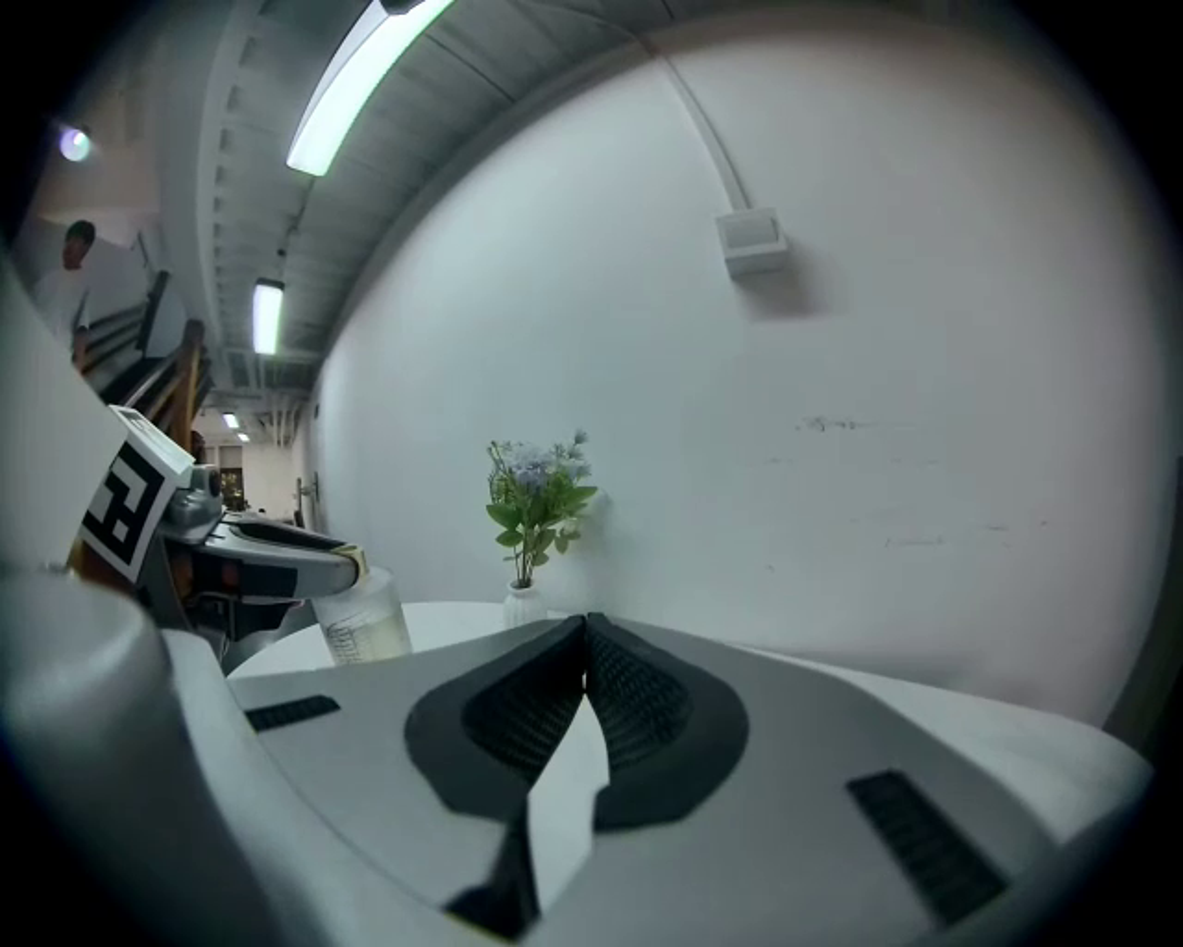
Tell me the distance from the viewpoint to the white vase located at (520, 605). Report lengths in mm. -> 316 millimeters.
